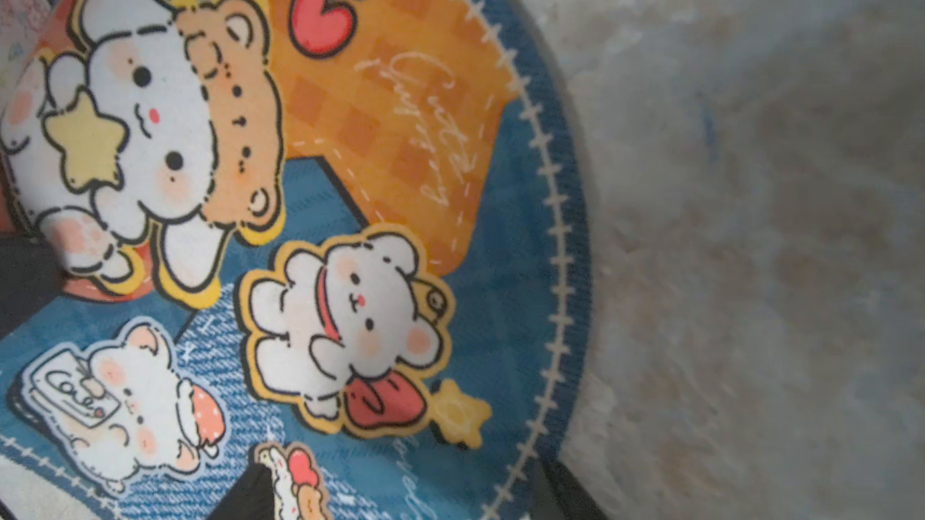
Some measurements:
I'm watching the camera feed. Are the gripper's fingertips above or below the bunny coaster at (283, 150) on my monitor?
Below
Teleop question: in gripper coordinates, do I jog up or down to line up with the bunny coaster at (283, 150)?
Up
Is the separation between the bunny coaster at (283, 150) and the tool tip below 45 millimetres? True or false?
False
